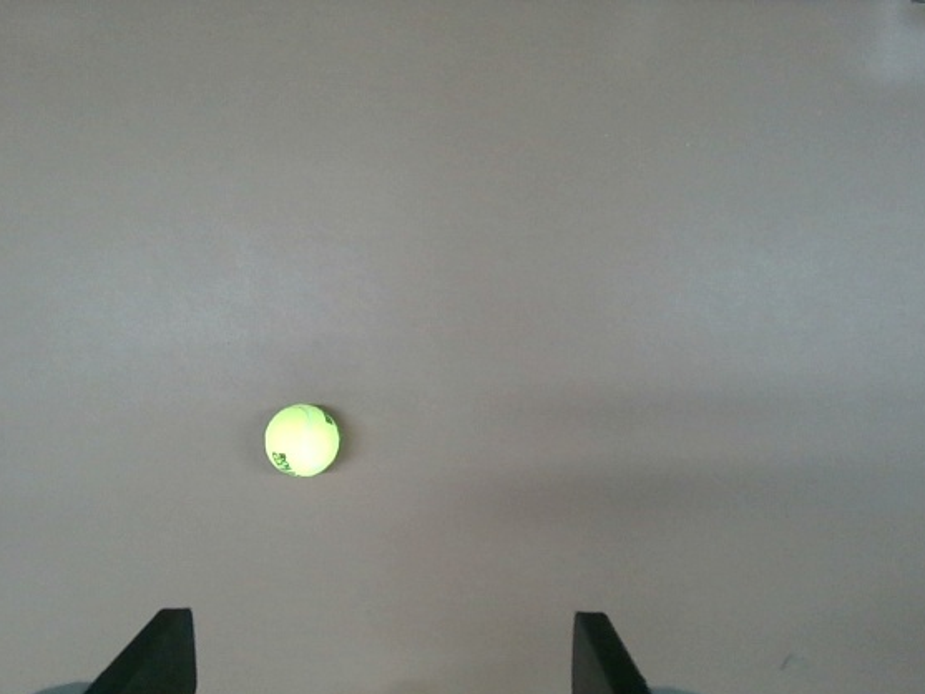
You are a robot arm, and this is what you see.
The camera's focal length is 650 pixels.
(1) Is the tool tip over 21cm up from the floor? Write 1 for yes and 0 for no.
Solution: 1
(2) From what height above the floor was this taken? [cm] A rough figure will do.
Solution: roughly 63cm
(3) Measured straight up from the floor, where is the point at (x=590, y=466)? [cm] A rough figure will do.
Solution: roughly 0cm
